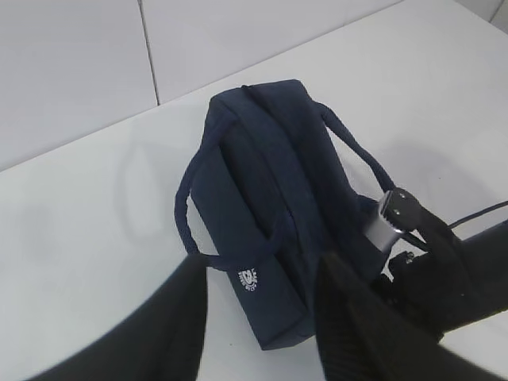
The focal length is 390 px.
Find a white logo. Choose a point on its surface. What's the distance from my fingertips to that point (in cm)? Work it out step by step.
Where the fingertips would meet: at (263, 292), depth ≈ 12.0 cm
White logo: at (248, 277), depth ≈ 36.1 cm
Ahead = object depth - fingertip depth = 36.1 - 12.0 = 24.1 cm
Right of the fingertips ≈ -0.8 cm
Down from the fingertips ≈ 5.7 cm
Straight-line distance = √(ahead² + right² + down²) = √(24.1² + (-0.8)² + 5.7²) = 24.8 cm
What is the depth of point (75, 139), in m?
0.540
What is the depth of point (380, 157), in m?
0.575
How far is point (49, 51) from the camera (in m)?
0.424
